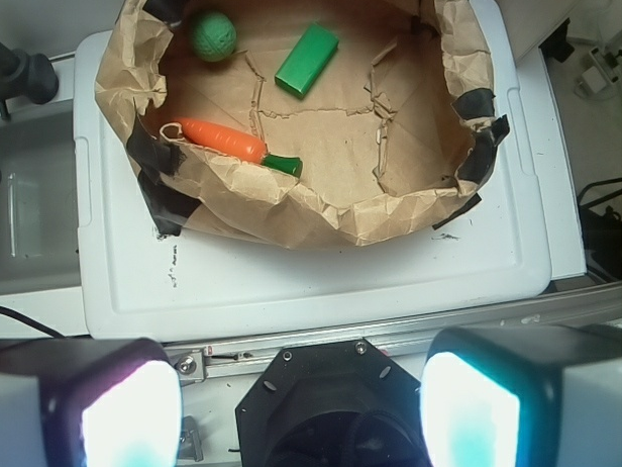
Estimate the distance from the camera to the surface at x=273, y=50. (Unit: cm) Use a full sentence. The scene depth at the surface at x=273, y=50 is 31.1 cm.
How far back from the lens is the surface at x=338, y=68? (Unit: cm) Use a full sentence. The distance from the camera to the surface at x=338, y=68 is 31.1 cm.
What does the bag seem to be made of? It seems to be made of brown paper.
Find the distance between the surface at x=351, y=29 and the camera. (Unit: cm) Use a full sentence. The camera is separated from the surface at x=351, y=29 by 31.2 cm.
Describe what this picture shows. A robot gripper's camera looks down at an open, taped brown bag on a white plastic surface, with a toy carrot, a green ball and a green block inside it.
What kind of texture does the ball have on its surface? Bumpy or dimpled
Find the depth of the green ball at x=213, y=36. (Unit: cm) Use a full sentence. The depth of the green ball at x=213, y=36 is 28.2 cm.
